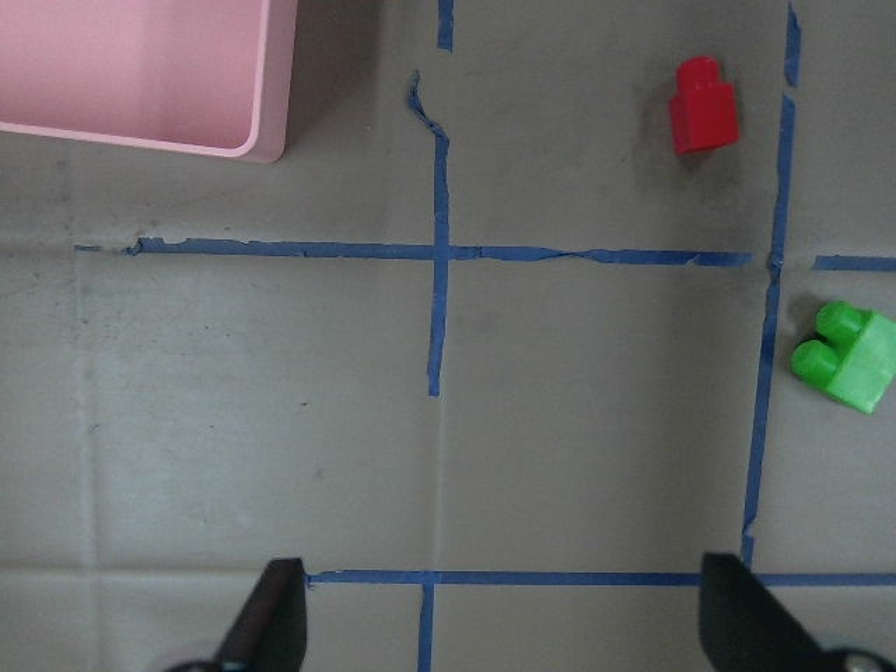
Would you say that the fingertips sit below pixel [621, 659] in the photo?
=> No.
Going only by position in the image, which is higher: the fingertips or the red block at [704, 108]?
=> In the image, the red block at [704, 108] appears higher than the fingertips.
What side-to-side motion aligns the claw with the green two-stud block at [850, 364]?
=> Should be 25.8cm right.
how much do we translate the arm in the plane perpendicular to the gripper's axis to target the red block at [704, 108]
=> Move 15.0cm right and 18.0cm up to align with the red block at [704, 108].
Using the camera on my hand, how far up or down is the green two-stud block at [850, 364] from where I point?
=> Move 1.3cm up.
